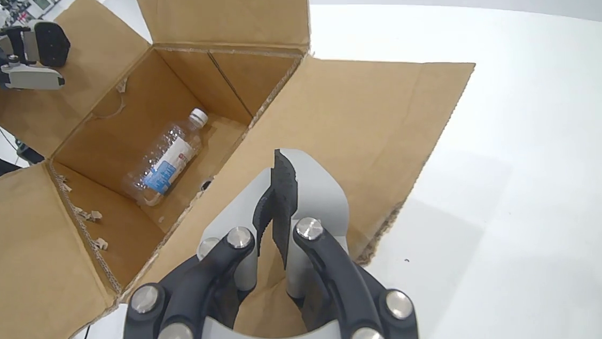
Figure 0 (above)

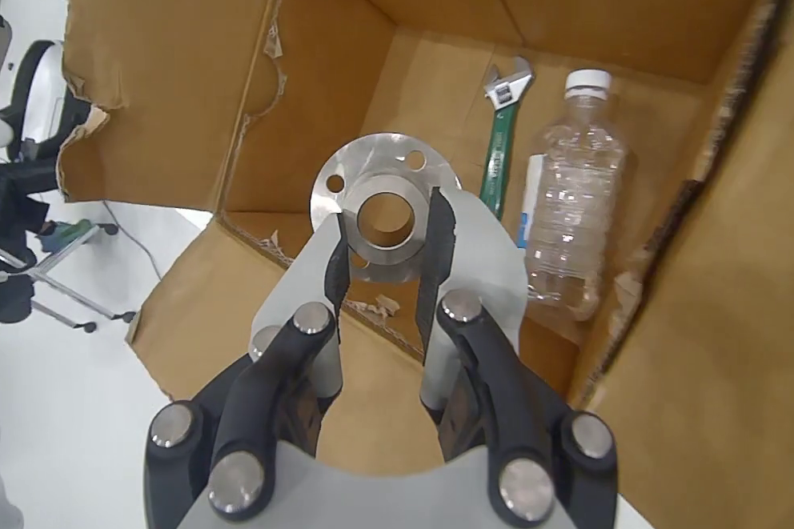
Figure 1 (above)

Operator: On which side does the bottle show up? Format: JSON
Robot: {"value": "right"}
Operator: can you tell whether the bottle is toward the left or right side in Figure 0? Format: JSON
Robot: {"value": "left"}
